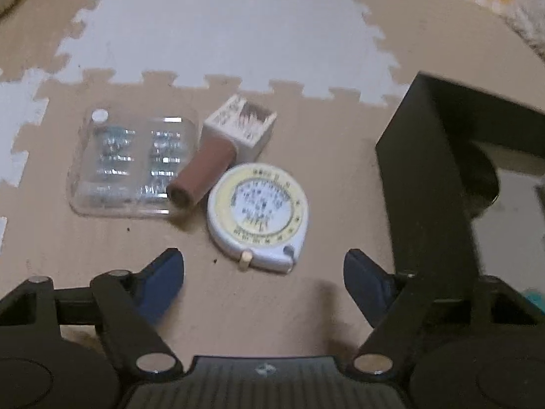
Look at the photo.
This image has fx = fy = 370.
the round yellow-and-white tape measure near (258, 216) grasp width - 0.051 metres
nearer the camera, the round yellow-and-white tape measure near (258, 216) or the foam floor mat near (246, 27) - the round yellow-and-white tape measure
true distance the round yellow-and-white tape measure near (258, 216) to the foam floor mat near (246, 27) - 0.193 metres
